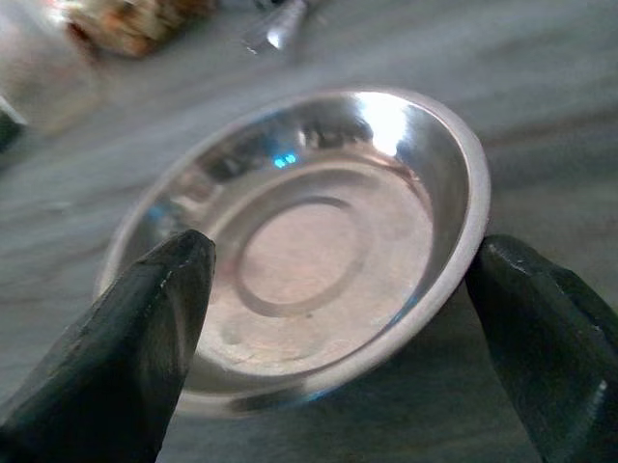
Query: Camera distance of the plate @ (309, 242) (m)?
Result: approx. 0.153 m
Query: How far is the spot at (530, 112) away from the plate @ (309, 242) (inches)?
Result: approx. 4.1 in
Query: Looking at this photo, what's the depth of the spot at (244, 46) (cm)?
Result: approx. 31.1 cm
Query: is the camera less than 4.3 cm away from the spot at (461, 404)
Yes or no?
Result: no
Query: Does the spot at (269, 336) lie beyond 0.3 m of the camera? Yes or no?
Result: no
